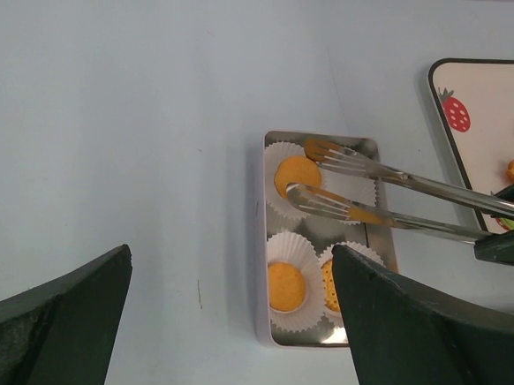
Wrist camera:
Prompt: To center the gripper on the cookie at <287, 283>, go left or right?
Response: Pretty sure it's right.

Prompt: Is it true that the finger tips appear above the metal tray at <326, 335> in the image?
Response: Yes.

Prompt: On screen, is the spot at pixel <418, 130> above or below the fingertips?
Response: In the frame, the spot at pixel <418, 130> is above the fingertips.

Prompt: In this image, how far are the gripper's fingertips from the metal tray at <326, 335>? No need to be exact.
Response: About 18 centimetres from the metal tray at <326, 335>.

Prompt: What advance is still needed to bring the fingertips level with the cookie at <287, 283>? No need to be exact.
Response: Roughly 7 centimetres ahead of the tips.

